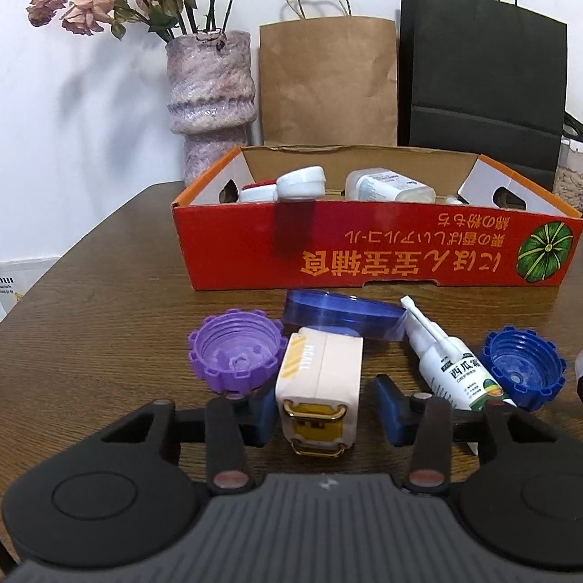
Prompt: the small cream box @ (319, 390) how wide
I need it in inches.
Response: 1.2 inches wide.

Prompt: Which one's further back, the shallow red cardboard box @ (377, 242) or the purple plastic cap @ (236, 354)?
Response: Looks like the shallow red cardboard box.

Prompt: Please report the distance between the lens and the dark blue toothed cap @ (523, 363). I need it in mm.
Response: Depth: 164 millimeters.

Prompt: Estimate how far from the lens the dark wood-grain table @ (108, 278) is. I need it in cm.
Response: Its depth is about 26.0 centimeters.

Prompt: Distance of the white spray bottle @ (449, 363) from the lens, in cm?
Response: 15.0 centimeters.

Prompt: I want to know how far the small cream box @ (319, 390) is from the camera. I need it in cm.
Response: Around 11.7 centimeters.

